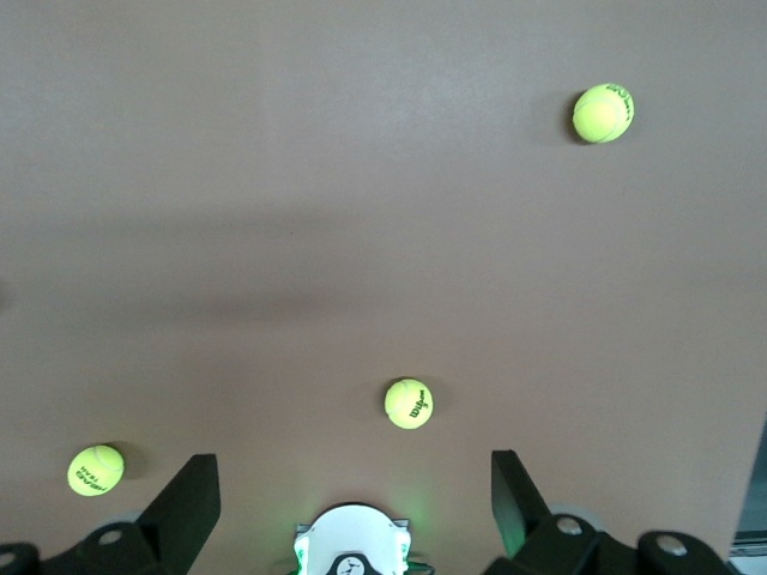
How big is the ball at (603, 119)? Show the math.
True size ≈ 6.5 cm
Endpoints: (603, 84), (603, 141)
Size in pixels = 141 − 84 = 57 px
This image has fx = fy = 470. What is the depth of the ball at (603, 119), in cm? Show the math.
Depth = focal length × true size / size in pixels = 470 × 6.5 / 57 = 53.6 cm
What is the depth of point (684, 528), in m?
0.808
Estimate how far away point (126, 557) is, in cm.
9.6
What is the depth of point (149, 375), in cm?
66.6
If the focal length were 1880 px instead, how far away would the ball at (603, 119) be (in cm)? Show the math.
Depth = focal length × true size / size in pixels = 1880 × 6.5 / 57 = 214.4 cm
